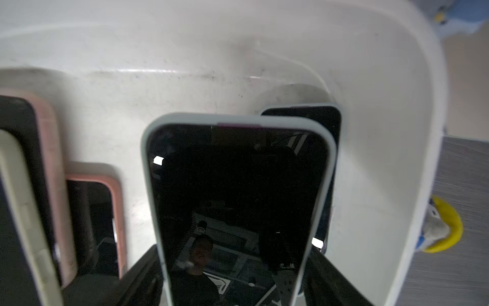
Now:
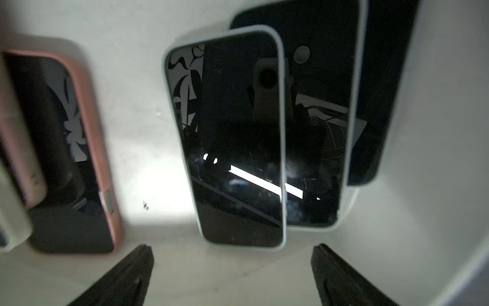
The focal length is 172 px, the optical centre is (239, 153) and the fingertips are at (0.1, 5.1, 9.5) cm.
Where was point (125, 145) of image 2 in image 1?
[140, 230]
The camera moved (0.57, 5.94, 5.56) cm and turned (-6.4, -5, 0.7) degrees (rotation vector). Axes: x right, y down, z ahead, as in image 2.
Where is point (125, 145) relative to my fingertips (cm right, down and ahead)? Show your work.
Same point in image 1: (140, 230)
Lens distortion: small, but non-square pixels can throw off triangulation
Depth by eye ≈ 13.2 cm
Right of the camera = (x − centre x) × depth ÷ focal length = (125 − 239) × 13.2 ÷ 172 = -8.7 cm
Down from the camera = (y − centre y) × depth ÷ focal length = (145 − 153) × 13.2 ÷ 172 = -0.6 cm
From the fingertips = (right, down, depth) − fingertips = (-8.7, -0.6, 13.2) − (0.1, 5.1, 9.5) = (-8.8, -5.7, 3.7) cm
Would the fingertips close on that exact spot? no
